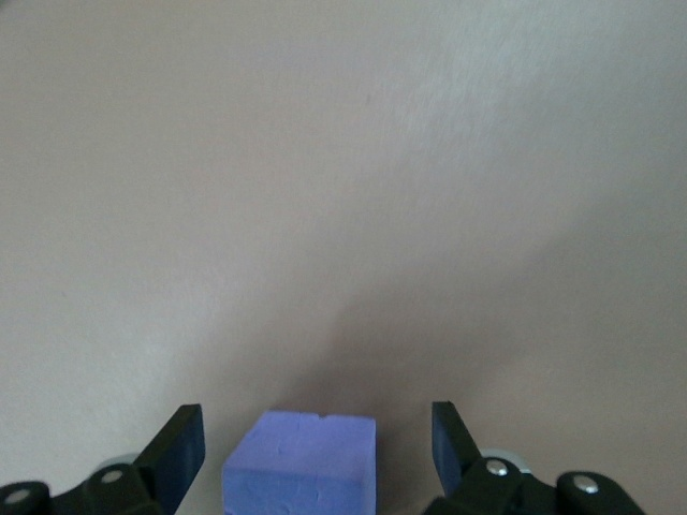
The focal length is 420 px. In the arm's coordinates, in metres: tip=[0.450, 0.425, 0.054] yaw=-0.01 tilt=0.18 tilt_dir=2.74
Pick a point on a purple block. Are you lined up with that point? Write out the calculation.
Purple block: pixel (302, 464)
Going straight down, the gripper lands at: (343, 366)
Gap right in the image ≈ -0.010 m
Gap up in the image ≈ -0.026 m
Image right, in the arm's axes = (cos(yaw), sin(yaw)) = (cos(-0.01), sin(-0.01)) = (1.000, -0.010)
Image up, in the arm's axes = (-sin(yaw), cos(yaw)) = (0.010, 1.000)
Move = gap right · image right + gap up · image up = -0.010 · (1.000, -0.010) + (-0.026) · (0.010, 1.000) = (-0.010, -0.026) m
Target = tip + move = (0.450, 0.425) + (-0.010, -0.026) = (0.440, 0.399) m
Distance to move = √((-0.010)² + (-0.026)²) = 0.028 m
Lined up (within 0.02 m)? 0.028 ≥ 0.02, so no
